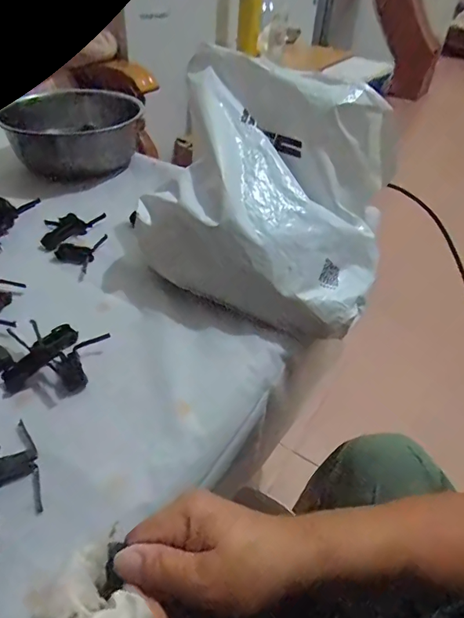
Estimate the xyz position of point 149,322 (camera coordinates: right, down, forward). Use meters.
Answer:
(-0.091, 0.015, 0.462)

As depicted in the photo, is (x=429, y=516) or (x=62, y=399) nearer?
(x=429, y=516)

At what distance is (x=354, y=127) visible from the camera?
0.492 metres

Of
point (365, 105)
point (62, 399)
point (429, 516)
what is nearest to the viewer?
point (429, 516)

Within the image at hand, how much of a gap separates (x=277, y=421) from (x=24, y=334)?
0.951 ft

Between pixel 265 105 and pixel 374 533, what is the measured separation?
45.9 cm

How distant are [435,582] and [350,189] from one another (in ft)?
1.358

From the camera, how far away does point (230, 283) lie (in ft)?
1.493

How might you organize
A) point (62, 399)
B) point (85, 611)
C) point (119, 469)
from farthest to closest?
point (62, 399) > point (119, 469) > point (85, 611)

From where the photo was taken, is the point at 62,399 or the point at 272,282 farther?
the point at 272,282

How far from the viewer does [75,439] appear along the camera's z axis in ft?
1.173

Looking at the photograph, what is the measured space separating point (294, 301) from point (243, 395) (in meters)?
0.113

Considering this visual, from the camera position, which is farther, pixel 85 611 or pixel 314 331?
pixel 314 331

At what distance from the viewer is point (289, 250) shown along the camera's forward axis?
1.460 ft

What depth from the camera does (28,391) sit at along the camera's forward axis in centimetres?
39.1

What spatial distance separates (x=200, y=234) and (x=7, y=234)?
293mm

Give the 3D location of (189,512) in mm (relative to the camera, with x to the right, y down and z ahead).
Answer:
(-25, 121, 250)

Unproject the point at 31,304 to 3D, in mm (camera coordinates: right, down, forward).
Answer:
(-228, -6, 476)

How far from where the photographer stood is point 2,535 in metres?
0.299

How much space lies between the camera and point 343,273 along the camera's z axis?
18.67 inches

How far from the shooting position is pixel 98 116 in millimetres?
787

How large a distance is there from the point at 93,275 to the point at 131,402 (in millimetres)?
202

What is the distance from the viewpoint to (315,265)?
1.494 ft
